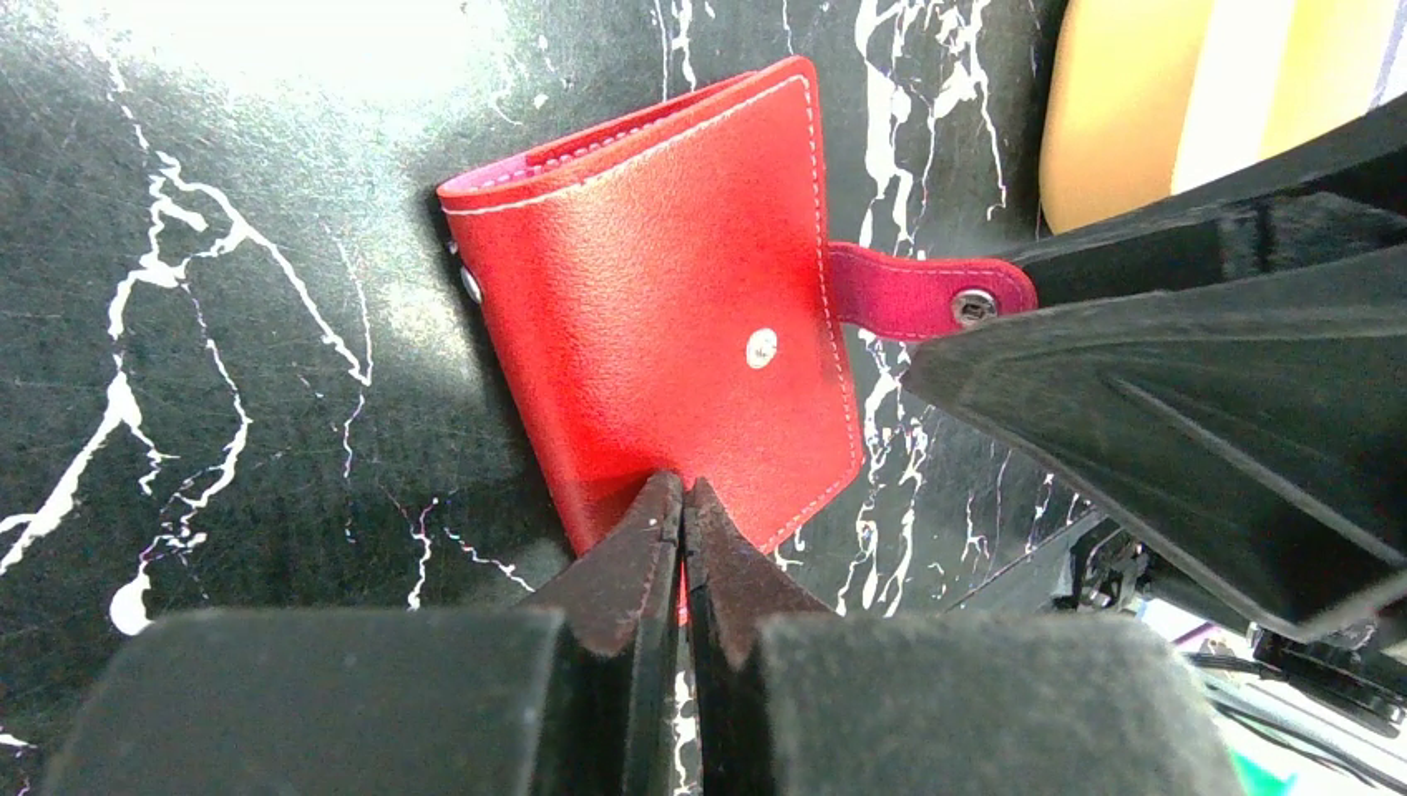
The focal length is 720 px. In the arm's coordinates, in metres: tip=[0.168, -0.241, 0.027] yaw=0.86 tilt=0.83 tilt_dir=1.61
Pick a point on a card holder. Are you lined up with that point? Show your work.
Card holder: pixel (664, 314)
Spot straight below the gripper: (636, 465)
Gap right in the image ≈ -0.006 m, after correcting for the viewing angle (in raw pixels, the point is right of the landing spot)
Gap up in the image ≈ 0.039 m
Image right, in the arm's axes = (cos(yaw), sin(yaw)) = (cos(0.86), sin(0.86)) = (0.652, 0.758)
Image up, in the arm's axes = (-sin(yaw), cos(yaw)) = (-0.758, 0.652)
Move = gap right · image right + gap up · image up = -0.006 · (0.652, 0.758) + 0.039 · (-0.758, 0.652) = (-0.033, 0.021) m
Goal = tip + move = (0.168, -0.241) + (-0.033, 0.021) = (0.135, -0.220) m
Distance to move = √((-0.033)² + 0.021²) = 0.039 m
Lined up (within 0.02 m)? 0.039 ≥ 0.02, so no
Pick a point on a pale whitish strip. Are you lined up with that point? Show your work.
Pale whitish strip: pixel (1231, 83)
Spot straight below the gripper: (636, 465)
Gap right in the image ≈ 0.268 m
Gap up in the image ≈ 0.091 m
Image right, in the arm's axes = (cos(yaw), sin(yaw)) = (cos(0.86), sin(0.86)) = (0.652, 0.758)
Image up, in the arm's axes = (-sin(yaw), cos(yaw)) = (-0.758, 0.652)
Move = gap right · image right + gap up · image up = 0.268 · (0.652, 0.758) + 0.091 · (-0.758, 0.652) = (0.106, 0.262) m
Goal = tip + move = (0.168, -0.241) + (0.106, 0.262) = (0.274, 0.021) m
Distance to move = √(0.106² + 0.262²) = 0.283 m
Lined up (within 0.02 m)? 0.283 ≥ 0.02, so no
